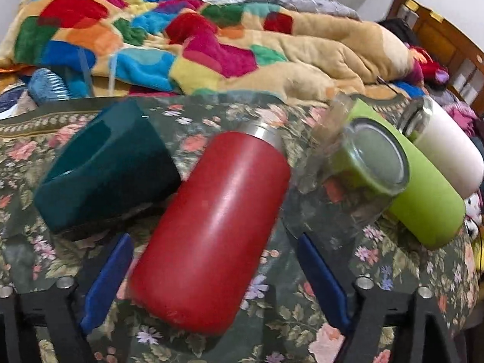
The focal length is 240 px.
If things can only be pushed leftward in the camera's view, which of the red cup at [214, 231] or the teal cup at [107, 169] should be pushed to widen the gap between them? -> the teal cup
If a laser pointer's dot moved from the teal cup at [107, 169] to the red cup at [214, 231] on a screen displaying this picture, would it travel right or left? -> right
